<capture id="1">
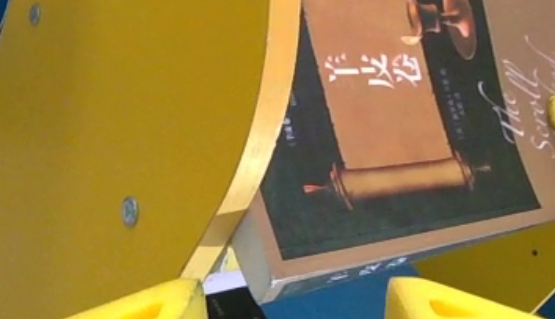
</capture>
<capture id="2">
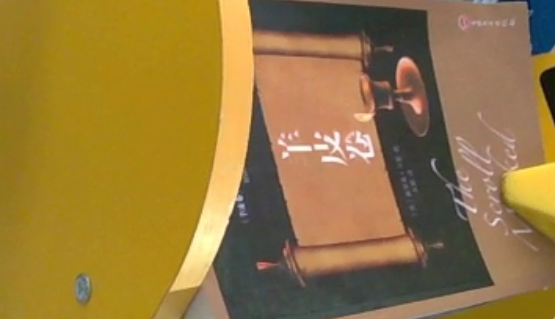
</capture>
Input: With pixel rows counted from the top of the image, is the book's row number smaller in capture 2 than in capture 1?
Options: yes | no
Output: no
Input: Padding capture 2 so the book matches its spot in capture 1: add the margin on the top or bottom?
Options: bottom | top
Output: bottom
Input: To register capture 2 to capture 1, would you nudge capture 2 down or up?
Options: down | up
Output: up
